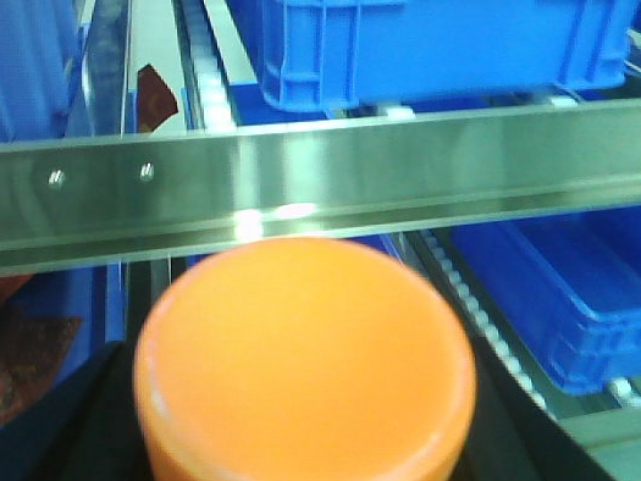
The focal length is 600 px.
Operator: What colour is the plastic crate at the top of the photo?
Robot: The plastic crate at the top is blue.
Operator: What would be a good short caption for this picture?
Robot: Rounded object before a metal conveyor
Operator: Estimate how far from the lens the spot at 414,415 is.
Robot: 0.078 m.
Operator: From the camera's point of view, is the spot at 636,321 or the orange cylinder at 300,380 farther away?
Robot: The spot at 636,321.
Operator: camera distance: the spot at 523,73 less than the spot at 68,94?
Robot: No.
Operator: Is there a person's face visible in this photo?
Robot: No, there is no face in view.
